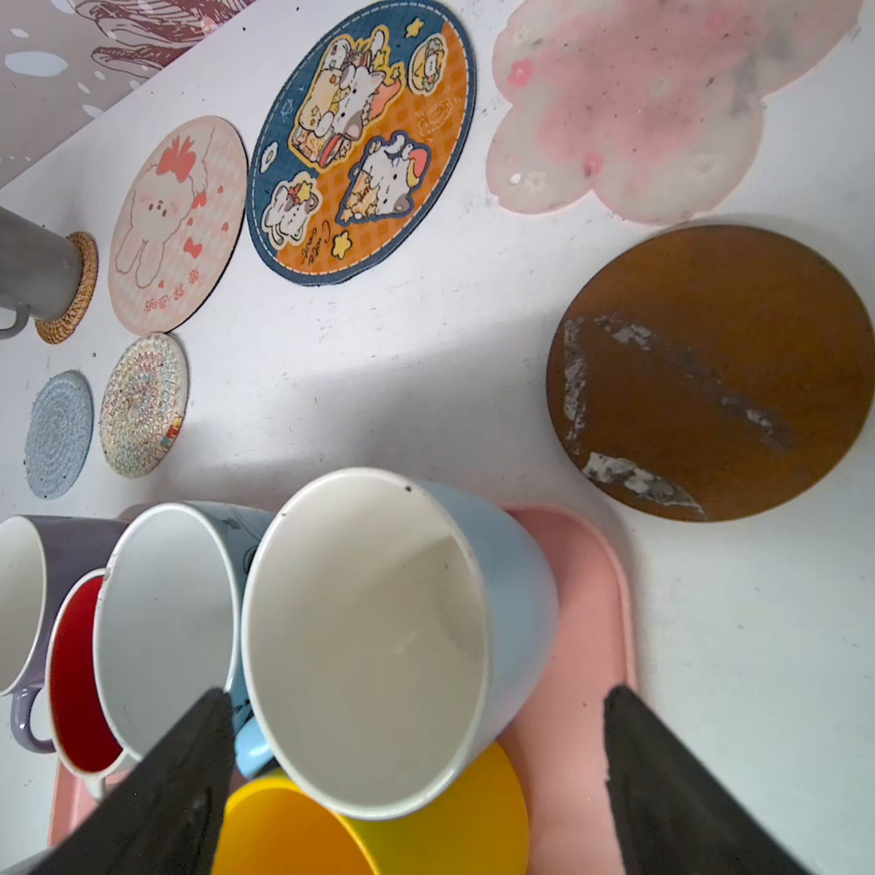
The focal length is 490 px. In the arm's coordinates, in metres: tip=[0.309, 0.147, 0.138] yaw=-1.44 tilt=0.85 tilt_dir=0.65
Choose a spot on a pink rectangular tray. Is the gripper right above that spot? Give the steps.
Pink rectangular tray: at (553, 739)
Spot straight below the gripper: (569, 636)
Error right in the picture ≈ -0.009 m
Error up in the picture ≈ -0.037 m
Picture right, in the arm's axes = (cos(yaw), sin(yaw)) = (cos(-1.44), sin(-1.44)) = (0.130, -0.991)
Picture up, in the arm's axes = (-sin(yaw), cos(yaw)) = (0.991, 0.130)
Move = error right × picture right + error up × picture up = -0.009 × (0.130, -0.991) + (-0.037) × (0.991, 0.130) = (-0.038, 0.004) m
New position = tip + move = (0.309, 0.147) + (-0.038, 0.004) = (0.271, 0.151) m
Length of the move = √((-0.038)² + 0.004²) = 0.038 m
Lined up (within 0.02 m)? 0.038 ≥ 0.02, so no
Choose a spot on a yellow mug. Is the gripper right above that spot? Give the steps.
Yellow mug: at (466, 836)
Spot straight below the gripper: (569, 636)
Error right in the picture ≈ -0.023 m
Error up in the picture ≈ -0.049 m
Picture right, in the arm's axes = (cos(yaw), sin(yaw)) = (cos(-1.44), sin(-1.44)) = (0.130, -0.991)
Picture up, in the arm's axes = (-sin(yaw), cos(yaw)) = (0.991, 0.130)
Move = error right × picture right + error up × picture up = -0.023 × (0.130, -0.991) + (-0.049) × (0.991, 0.130) = (-0.052, 0.016) m
New position = tip + move = (0.309, 0.147) + (-0.052, 0.016) = (0.257, 0.163) m
Length of the move = √((-0.052)² + 0.016²) = 0.054 m
Lined up (within 0.02 m)? 0.054 ≥ 0.02, so no
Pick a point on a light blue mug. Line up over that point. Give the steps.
Light blue mug: at (184, 551)
Spot straight below the gripper: (569, 636)
Error right in the picture ≈ -0.135 m
Error up in the picture ≈ 0.031 m
Picture right, in the arm's axes = (cos(yaw), sin(yaw)) = (cos(-1.44), sin(-1.44)) = (0.130, -0.991)
Picture up, in the arm's axes = (-sin(yaw), cos(yaw)) = (0.991, 0.130)
Move = error right × picture right + error up × picture up = -0.135 × (0.130, -0.991) + 0.031 × (0.991, 0.130) = (0.013, 0.138) m
New position = tip + move = (0.309, 0.147) + (0.013, 0.138) = (0.322, 0.285) m
Length of the move = √(0.013² + 0.138²) = 0.139 m
Lined up before moving (within 0.02 m)? 0.139 ≥ 0.02, so no
